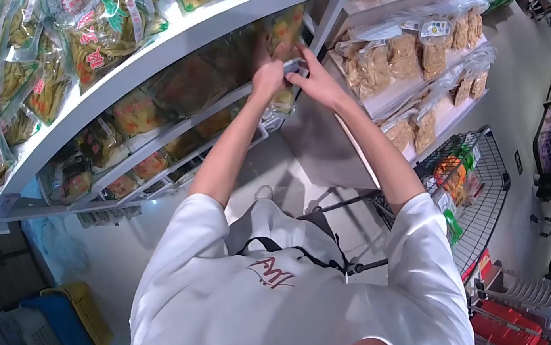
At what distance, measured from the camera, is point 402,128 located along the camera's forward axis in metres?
0.63

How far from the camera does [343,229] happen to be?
5.062ft

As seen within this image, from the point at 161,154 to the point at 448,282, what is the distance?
2.676 feet

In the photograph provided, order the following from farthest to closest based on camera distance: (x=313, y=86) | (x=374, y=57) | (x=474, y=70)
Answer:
(x=474, y=70) > (x=374, y=57) > (x=313, y=86)

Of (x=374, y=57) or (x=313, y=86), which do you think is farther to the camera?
(x=374, y=57)

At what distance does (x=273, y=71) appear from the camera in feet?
1.34

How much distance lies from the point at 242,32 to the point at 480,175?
52.97 inches

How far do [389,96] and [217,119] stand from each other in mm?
520

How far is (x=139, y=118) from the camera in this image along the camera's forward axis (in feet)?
1.54

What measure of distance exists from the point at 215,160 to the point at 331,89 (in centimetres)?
22.4

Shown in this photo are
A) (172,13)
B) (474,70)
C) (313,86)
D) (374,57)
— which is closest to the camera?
(172,13)

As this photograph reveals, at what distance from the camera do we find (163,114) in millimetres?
503

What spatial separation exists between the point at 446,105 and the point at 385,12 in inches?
19.20

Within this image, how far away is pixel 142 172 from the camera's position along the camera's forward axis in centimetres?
73.5

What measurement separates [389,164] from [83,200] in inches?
26.75

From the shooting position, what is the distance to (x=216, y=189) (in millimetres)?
381

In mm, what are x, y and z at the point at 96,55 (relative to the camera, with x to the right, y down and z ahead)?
(-206, -127, 195)

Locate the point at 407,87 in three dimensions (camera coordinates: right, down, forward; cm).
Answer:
(35.3, -22.3, 55.2)

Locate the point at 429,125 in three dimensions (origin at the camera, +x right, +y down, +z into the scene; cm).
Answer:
(48.9, -14.2, 65.2)

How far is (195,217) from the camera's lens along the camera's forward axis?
314 millimetres

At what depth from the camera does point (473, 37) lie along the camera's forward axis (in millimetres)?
571
